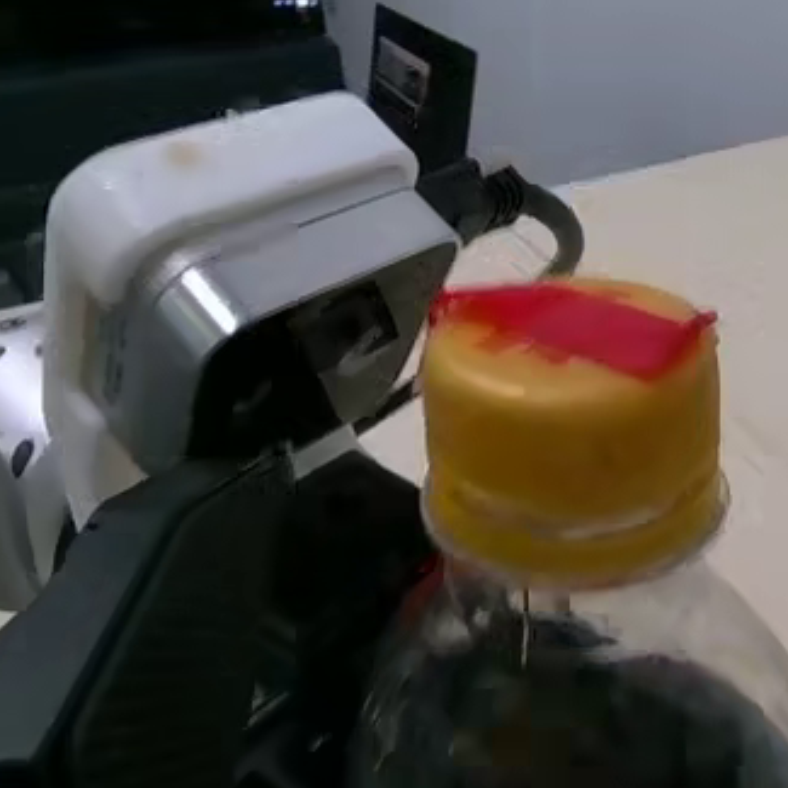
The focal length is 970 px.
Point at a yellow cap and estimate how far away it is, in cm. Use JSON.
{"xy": [570, 444], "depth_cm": 8.0}
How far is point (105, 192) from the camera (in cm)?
11.1
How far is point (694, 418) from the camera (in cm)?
8.6
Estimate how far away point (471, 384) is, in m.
0.083
